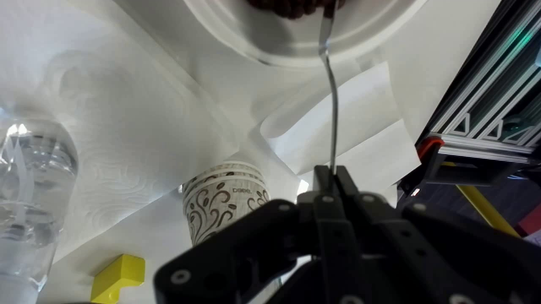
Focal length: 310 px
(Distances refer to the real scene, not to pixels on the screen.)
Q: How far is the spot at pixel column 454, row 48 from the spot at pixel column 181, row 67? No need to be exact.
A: 23 centimeters
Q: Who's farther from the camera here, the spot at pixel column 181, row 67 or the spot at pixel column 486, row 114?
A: the spot at pixel column 486, row 114
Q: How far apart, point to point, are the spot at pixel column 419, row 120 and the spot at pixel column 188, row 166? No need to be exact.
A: 24 centimeters
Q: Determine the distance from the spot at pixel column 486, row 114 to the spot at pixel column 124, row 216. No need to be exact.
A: 49 centimeters
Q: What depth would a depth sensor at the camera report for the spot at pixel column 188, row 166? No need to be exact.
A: 27 centimeters
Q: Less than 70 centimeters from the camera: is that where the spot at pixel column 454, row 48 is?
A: yes
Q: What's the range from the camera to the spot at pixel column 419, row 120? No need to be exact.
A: 32 centimeters
